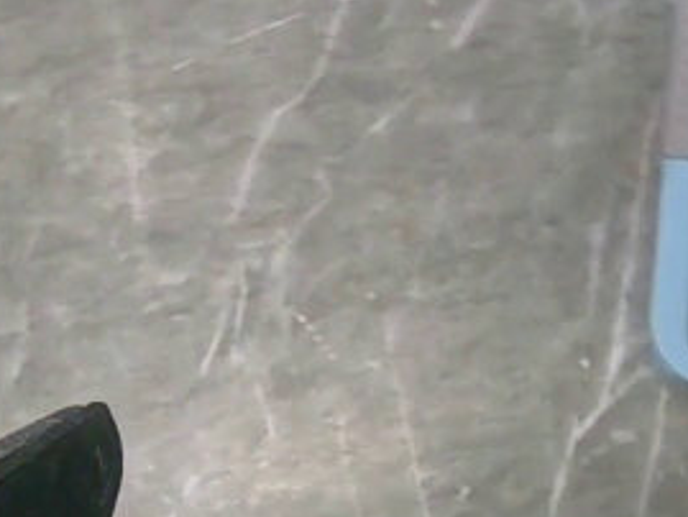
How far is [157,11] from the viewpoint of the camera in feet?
1.393

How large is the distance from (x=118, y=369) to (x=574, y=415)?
16.1 centimetres

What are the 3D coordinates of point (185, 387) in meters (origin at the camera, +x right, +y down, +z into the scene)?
(-0.054, 0.046, 0.395)

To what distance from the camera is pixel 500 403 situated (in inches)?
15.14

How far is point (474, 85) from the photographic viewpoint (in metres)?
0.409

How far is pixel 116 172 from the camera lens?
0.413 meters

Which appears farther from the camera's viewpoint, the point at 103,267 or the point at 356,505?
the point at 103,267

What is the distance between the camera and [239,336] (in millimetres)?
397

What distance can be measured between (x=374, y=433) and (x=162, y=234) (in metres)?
0.105

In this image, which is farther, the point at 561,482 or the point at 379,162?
the point at 379,162

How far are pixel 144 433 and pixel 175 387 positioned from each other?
0.75 inches

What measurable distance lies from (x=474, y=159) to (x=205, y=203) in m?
0.098

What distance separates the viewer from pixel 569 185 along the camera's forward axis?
1.306ft

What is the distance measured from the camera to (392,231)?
0.400m

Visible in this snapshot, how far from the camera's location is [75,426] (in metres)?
0.140

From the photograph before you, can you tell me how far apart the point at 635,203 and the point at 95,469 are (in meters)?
0.289

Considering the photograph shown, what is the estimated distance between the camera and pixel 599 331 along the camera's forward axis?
0.386 m

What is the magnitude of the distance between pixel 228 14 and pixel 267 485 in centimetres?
17.4

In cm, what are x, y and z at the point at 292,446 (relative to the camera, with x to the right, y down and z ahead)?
(-1.7, 6.6, 38.8)

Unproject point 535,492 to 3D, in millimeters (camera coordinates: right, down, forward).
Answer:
(67, 82, 377)
